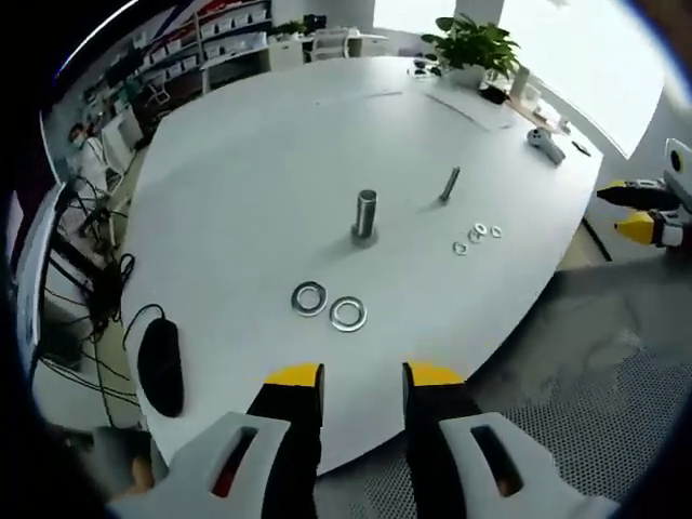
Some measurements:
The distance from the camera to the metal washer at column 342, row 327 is 21.7 cm.
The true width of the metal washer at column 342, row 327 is 3.6 cm.
